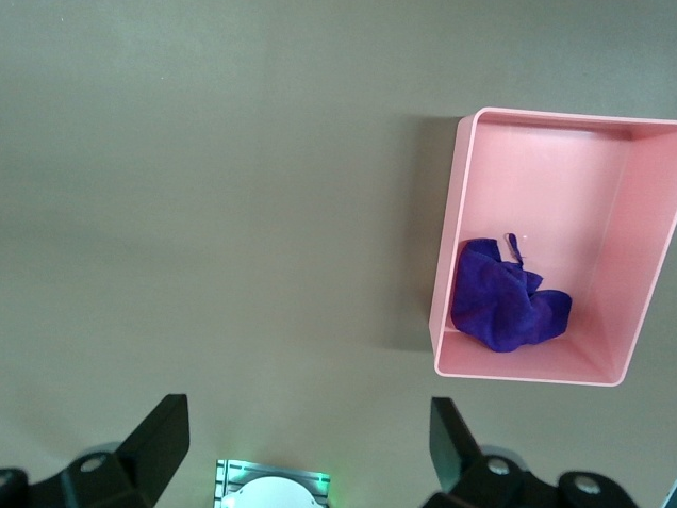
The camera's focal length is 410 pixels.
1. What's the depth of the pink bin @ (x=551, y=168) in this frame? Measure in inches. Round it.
21
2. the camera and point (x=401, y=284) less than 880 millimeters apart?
yep
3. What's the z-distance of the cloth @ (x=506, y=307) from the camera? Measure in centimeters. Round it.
53
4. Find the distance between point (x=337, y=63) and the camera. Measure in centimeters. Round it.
49
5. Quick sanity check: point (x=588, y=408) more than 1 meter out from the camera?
nope
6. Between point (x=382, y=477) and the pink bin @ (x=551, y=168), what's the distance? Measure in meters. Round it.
0.56
